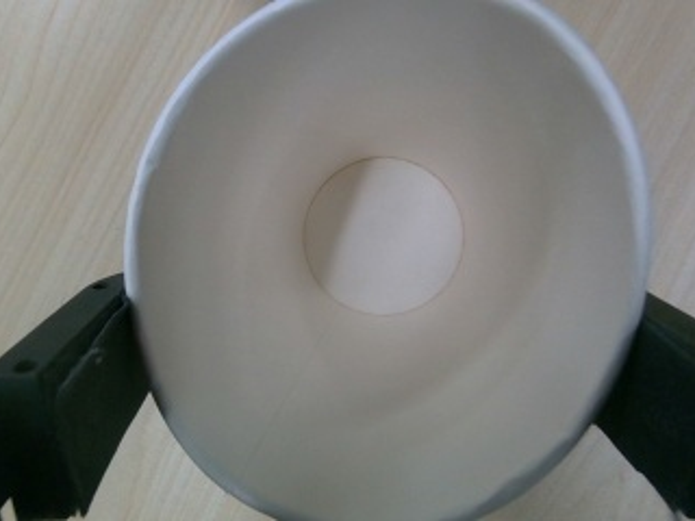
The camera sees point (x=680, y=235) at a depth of 188 mm.
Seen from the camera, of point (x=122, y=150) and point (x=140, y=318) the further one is point (x=122, y=150).
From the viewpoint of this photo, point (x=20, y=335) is 202 mm away.
